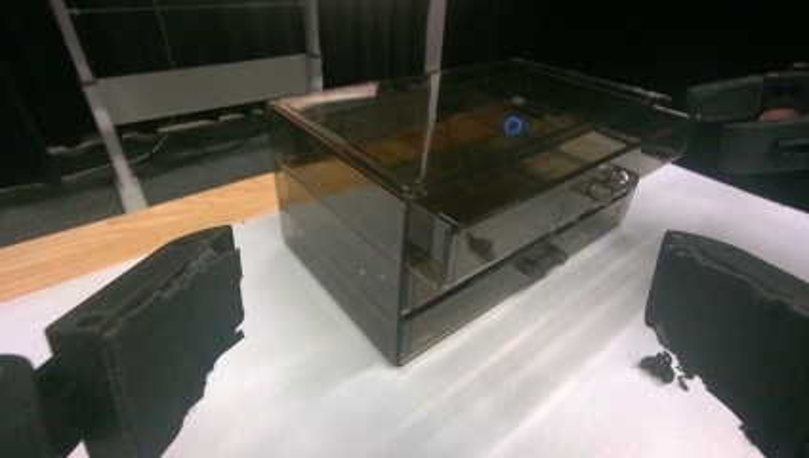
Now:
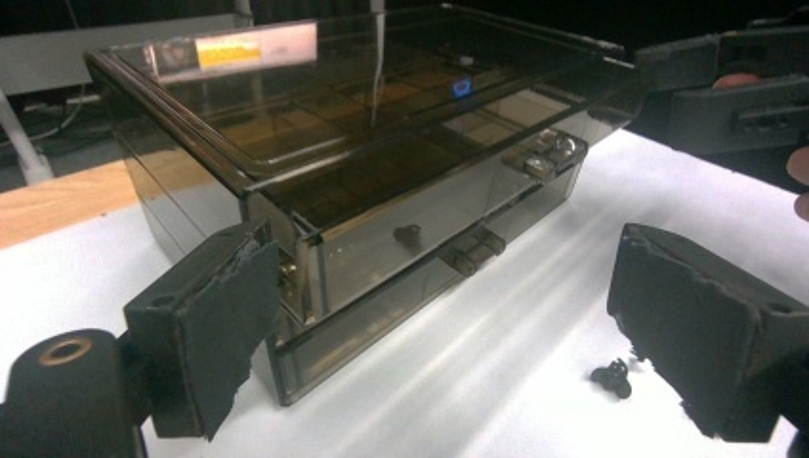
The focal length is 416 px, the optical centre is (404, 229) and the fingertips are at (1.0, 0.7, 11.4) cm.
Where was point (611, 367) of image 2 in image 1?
[657, 357]
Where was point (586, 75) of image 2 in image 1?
[640, 120]
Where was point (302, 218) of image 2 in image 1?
[446, 216]
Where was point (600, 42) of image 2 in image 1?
[650, 93]
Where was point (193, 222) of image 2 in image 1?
[347, 223]
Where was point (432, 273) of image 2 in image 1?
[507, 276]
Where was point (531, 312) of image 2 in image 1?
[588, 313]
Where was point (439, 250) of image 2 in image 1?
[513, 257]
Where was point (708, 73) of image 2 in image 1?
[753, 108]
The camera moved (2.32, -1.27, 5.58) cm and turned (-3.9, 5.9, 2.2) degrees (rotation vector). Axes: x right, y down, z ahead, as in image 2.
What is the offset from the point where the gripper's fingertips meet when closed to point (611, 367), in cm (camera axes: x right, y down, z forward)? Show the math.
Same point in image 1: (657, 357)
Lens distortion: small
Without the rotation = (657, 357) rotated by (3.9, -5.9, -2.2) degrees = (602, 312)
Disparity in y = 312 - 367 = -55 px
Pixels from centre = 312 - 229 = 83 px
Depth = (focal length * move down - pixels from centre * move ahead) / disparity = (416 * (-1.27) - 83 * 5.58) / (-55) = (-528.32 - 463.14) / (-55) = -991.46 / (-55) = 18.0 cm
Right of the camera = (x - centre x) * depth / focal length = (611 - 404) * 18.0 / 416 = 9.0 cm
Down from the camera = (y - centre y) * depth / focal length = (367 - 229) * 18.0 / 416 = 6.0 cm
Offset = (right, down, depth) - fingertips = (9.0, 6.0, 18.0) - (1.0, 0.7, 11.4) = (8.0, 5.3, 6.6) cm
Between the fingers? no
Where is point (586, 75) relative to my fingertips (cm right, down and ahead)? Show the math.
Same point in image 1: (640, 120)
Lens distortion: small
Without the rotation = (640, 120) rotated by (3.9, -5.9, -2.2) degrees = (586, 88)
Disparity in y = 88 - 75 = 13 px
Pixels from centre = 88 - 229 = -141 px
Depth = (focal length * move down - pixels from centre * move ahead) / disparity = (416 * (-1.27) - (-141) * 5.58) / 13 = (-528.32 - (-786.78)) / 13 = 258.46 / 13 = 19.9 cm
Right of the camera = (x - centre x) * depth / focal length = (586 - 404) * 19.9 / 416 = 8.7 cm
Down from the camera = (y - centre y) * depth / focal length = (75 - 229) * 19.9 / 416 = -7.4 cm
Offset = (right, down, depth) - fingertips = (8.7, -7.4, 19.9) - (1.0, 0.7, 11.4) = (7.7, -8.1, 8.5) cm
Between the fingers? no
